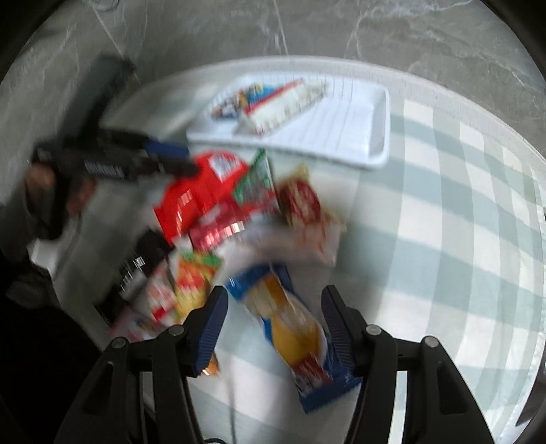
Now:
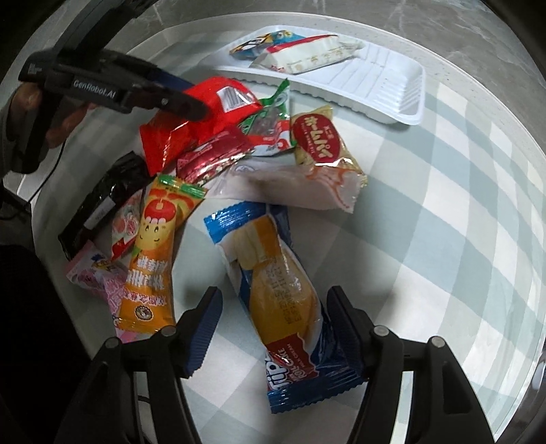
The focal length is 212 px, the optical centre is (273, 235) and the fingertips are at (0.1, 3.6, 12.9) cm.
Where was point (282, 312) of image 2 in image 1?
[297, 344]
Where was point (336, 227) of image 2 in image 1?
[327, 270]
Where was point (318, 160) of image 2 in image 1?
[304, 221]
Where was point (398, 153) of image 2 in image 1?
[372, 192]
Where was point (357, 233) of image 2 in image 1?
[344, 270]
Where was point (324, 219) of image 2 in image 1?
[317, 266]
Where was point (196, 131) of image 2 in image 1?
[200, 202]
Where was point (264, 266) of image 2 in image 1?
[277, 312]
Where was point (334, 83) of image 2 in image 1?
[308, 138]
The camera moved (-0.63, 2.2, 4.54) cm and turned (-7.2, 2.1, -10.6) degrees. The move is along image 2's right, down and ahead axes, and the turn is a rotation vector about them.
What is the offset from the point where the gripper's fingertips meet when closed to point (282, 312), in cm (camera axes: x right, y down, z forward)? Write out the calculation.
Match in image 1: (297, 344)
Lens distortion: significant, but it mostly cancels in the depth
Without the rotation = (297, 344) rotated by (7.2, -2.1, 10.6) degrees = (271, 314)
Shift in x = 271 - 282 = -11 px
Pixels from centre = 271 - 273 = -2 px
Depth = (focal length × move right - pixels from centre × move ahead) / shift = (212 × (-0.63) - (-2) × 4.54) / (-11) = (-133.56 - (-9.08)) / (-11) = -124.48 / (-11) = 11.3 cm
Right of the camera ≈ 0.5 cm
Down from the camera ≈ 4.4 cm
From the fingertips = (right, down, depth) - fingertips = (0.5, 4.4, 11.3) - (0.1, 3.6, 12.9) = (0.4, 0.8, -1.6) cm
Between the fingers? yes
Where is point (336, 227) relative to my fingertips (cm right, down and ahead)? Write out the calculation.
Match in image 1: (327, 270)
Lens distortion: too large to triangulate
Depth by eye ≈ 13.9 cm
Right of the camera ≈ 4.3 cm
Down from the camera ≈ -0.5 cm
From the fingertips = (right, down, depth) - fingertips = (4.3, -0.5, 13.9) - (0.1, 3.6, 12.9) = (4.2, -4.1, 1.0) cm
Between the fingers? no
